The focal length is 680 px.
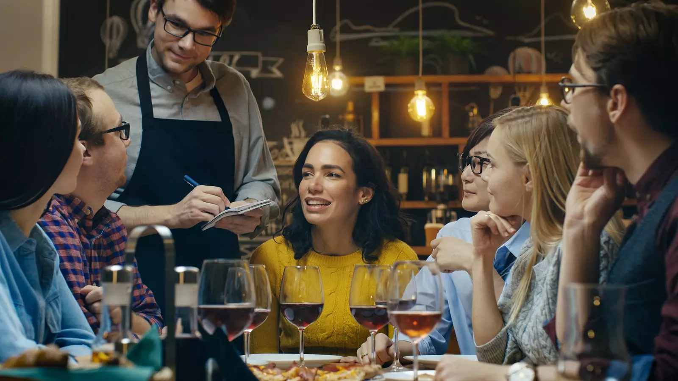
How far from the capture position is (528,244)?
185 cm

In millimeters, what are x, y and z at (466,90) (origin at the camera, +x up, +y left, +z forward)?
(854, -1089, 5836)

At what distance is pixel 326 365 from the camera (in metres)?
1.39

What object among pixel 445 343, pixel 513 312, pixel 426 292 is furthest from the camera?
pixel 445 343

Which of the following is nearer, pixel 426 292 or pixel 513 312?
pixel 426 292

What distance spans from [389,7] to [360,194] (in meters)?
3.30

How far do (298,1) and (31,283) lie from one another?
15.3ft

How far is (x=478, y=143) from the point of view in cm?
258

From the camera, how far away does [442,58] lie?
5750 millimetres

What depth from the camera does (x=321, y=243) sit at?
2777 mm

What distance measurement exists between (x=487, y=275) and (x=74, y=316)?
3.23 feet

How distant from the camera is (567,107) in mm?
1388

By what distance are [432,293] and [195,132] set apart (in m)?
1.71

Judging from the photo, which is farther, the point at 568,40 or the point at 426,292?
the point at 568,40

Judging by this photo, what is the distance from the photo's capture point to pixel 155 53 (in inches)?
105

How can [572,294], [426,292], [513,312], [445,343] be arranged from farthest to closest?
[445,343] > [513,312] > [426,292] > [572,294]

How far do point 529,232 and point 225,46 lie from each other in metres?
4.13

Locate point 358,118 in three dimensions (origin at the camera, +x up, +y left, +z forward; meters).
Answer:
(0.60, -0.16, 5.74)

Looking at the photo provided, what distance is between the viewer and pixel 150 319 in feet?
6.51

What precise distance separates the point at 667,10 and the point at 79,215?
5.27ft

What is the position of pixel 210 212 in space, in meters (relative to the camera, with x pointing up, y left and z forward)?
(-0.08, 0.45, 2.42)

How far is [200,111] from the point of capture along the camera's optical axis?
9.05ft
